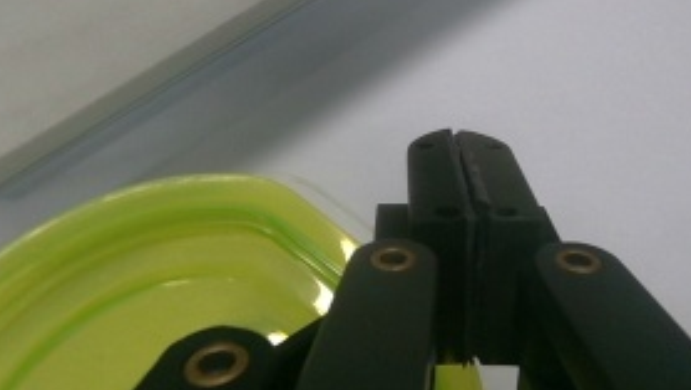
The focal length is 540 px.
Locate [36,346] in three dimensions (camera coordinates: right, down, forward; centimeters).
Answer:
(-7.9, 3.9, 15.1)

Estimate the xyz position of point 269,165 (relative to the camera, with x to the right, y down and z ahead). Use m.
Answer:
(-0.024, -0.010, 0.181)

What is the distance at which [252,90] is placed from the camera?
193 millimetres

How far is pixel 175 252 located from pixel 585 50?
0.155 metres

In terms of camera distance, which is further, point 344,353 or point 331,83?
point 331,83

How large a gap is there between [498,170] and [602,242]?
0.082 m

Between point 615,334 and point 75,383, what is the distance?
13.6cm

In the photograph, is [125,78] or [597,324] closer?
[597,324]

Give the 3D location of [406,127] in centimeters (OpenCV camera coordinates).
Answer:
(2.1, -2.3, 18.2)

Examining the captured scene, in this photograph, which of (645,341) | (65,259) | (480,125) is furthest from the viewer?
(480,125)

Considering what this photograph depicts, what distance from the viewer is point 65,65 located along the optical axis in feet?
0.608

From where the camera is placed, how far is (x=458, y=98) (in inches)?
7.26

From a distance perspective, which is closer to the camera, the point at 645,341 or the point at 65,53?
the point at 645,341

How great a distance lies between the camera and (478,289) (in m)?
0.085

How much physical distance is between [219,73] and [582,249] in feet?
0.498

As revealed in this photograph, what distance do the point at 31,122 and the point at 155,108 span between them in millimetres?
35

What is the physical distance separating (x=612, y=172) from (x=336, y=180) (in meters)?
0.091

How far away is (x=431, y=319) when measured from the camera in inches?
2.64

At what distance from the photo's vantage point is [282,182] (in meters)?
0.178

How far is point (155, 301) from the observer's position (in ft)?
0.529

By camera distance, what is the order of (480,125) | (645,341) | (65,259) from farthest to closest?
(480,125)
(65,259)
(645,341)

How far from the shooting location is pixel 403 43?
0.195 meters

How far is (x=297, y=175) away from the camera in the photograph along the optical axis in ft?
0.586
